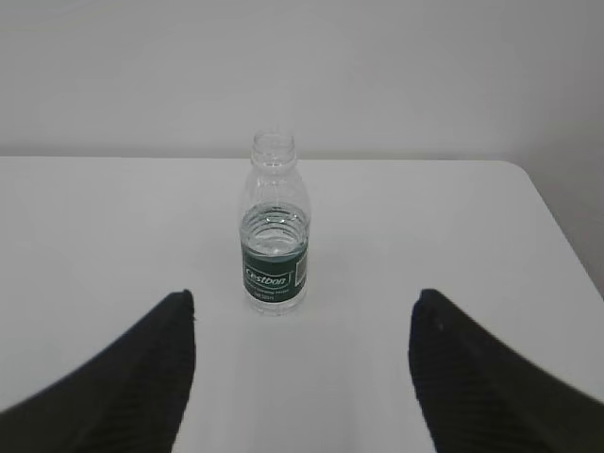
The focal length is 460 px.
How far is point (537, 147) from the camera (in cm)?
63.4
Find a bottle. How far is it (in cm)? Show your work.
Location: (275, 237)
Edge pixels: (240, 220), (310, 220)
Span in the image = 310 - 240 = 70 px
Actual span: about 5.6 cm
Distance from the camera = focal length * actual span / span in the image = 460 * 5.6 / 70 = 36.8 cm
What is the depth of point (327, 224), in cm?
52.5
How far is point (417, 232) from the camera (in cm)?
52.1
